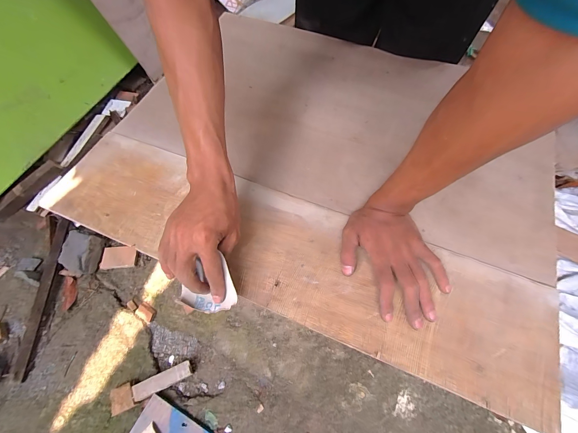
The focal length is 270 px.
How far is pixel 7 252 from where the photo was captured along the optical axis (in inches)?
38.63

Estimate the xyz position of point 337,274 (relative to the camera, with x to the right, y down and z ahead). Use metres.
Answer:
(0.066, 0.080, 0.367)

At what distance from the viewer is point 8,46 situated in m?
1.025

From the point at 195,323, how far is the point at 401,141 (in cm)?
78.8

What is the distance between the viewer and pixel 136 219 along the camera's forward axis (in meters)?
0.407

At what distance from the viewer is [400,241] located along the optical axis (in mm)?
351

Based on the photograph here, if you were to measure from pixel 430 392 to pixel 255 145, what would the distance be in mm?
828

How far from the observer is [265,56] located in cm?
58.3

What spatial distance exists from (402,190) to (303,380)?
70.2 cm

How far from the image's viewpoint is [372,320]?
13.23 inches

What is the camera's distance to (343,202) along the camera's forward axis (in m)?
0.424

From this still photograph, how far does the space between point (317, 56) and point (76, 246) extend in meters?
0.959

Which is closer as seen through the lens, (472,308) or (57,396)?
(472,308)

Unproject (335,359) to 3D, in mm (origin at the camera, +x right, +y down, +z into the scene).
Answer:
(140, 432, 808)

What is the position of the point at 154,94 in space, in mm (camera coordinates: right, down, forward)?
(-274, -249, 548)

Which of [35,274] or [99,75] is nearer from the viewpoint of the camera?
[35,274]

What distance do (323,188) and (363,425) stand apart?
70.2 cm

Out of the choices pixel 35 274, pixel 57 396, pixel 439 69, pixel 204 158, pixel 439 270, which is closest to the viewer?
pixel 204 158

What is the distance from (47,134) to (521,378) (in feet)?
5.173

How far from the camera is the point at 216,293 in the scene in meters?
0.316

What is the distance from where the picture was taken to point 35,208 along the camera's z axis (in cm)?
103.3

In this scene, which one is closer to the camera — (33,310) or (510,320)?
(510,320)

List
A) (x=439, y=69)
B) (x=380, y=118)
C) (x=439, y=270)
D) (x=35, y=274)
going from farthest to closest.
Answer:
1. (x=35, y=274)
2. (x=439, y=69)
3. (x=380, y=118)
4. (x=439, y=270)
